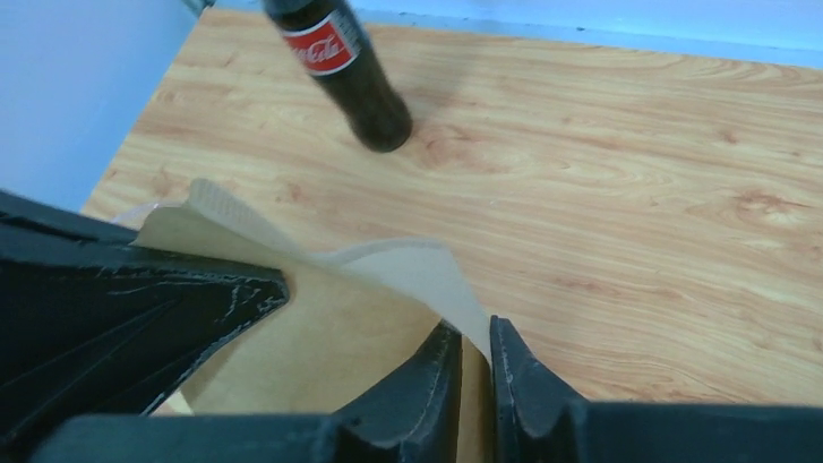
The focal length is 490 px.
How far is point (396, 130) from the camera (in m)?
0.504
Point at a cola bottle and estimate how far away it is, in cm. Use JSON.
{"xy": [318, 25], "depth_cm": 36.8}
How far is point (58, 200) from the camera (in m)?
0.610
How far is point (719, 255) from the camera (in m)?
0.407
